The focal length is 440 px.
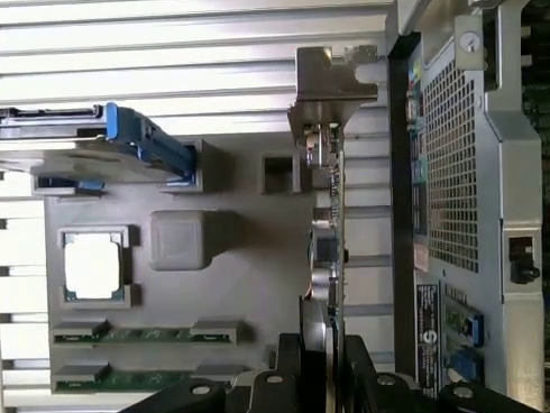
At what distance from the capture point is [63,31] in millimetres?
374

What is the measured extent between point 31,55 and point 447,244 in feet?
1.17

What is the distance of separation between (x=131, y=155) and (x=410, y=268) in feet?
0.71

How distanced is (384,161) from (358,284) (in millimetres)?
101

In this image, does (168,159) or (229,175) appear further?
(229,175)

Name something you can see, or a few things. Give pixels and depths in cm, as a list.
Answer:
- gpu (322, 291): 14.8 cm
- holder (254, 291): 34.9 cm

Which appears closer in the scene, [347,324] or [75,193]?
[75,193]

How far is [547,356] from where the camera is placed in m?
0.32

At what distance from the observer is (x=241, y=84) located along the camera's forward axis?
1.190ft

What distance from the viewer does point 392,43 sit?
1.053ft

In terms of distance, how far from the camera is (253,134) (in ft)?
1.16

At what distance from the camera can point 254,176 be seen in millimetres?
353

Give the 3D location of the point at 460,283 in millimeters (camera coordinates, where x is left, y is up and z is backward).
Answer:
(-98, -41, -229)

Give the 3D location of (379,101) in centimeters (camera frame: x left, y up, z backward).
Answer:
(-8.4, 8.3, -35.3)

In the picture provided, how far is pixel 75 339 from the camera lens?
1.092 feet

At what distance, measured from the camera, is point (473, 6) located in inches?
7.71

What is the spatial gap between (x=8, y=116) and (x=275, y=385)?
0.18 m

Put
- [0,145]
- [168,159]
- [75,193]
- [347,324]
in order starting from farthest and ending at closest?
[347,324] → [75,193] → [168,159] → [0,145]
